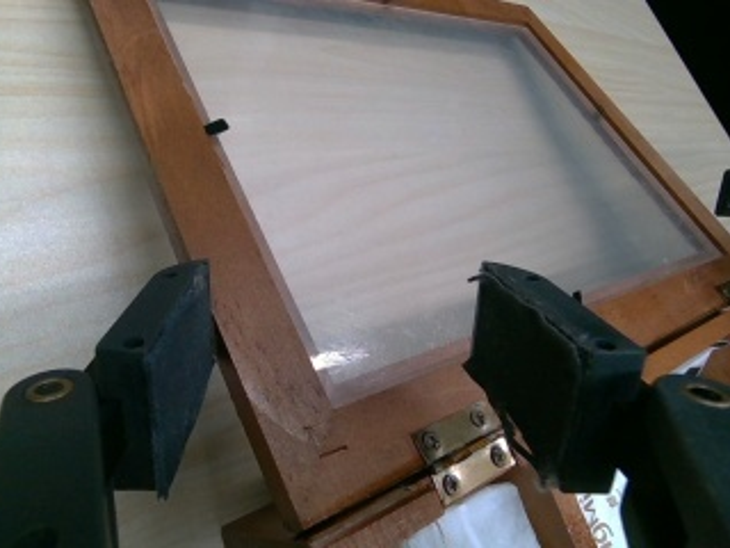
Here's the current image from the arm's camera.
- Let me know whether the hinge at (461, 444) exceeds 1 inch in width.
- no
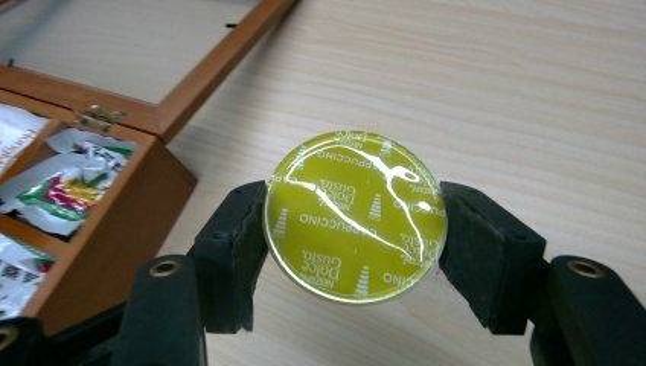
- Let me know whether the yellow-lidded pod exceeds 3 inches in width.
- no
